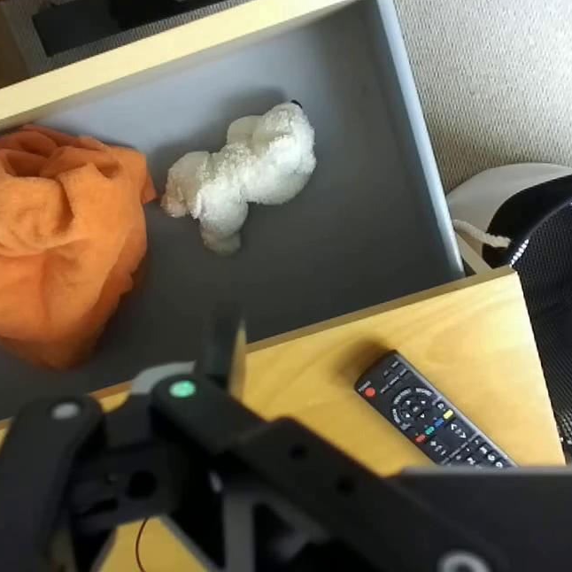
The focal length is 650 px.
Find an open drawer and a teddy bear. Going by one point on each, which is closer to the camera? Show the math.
Open drawer: at (74, 78), depth: about 56.0 cm
Teddy bear: at (247, 169), depth: about 67.5 cm
Comparison: 56.0 < 67.5
Closer to the camera: open drawer
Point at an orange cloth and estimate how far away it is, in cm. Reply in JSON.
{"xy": [27, 236], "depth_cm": 63.9}
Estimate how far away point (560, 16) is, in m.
1.217
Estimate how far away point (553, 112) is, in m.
1.264
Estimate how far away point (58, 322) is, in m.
0.696
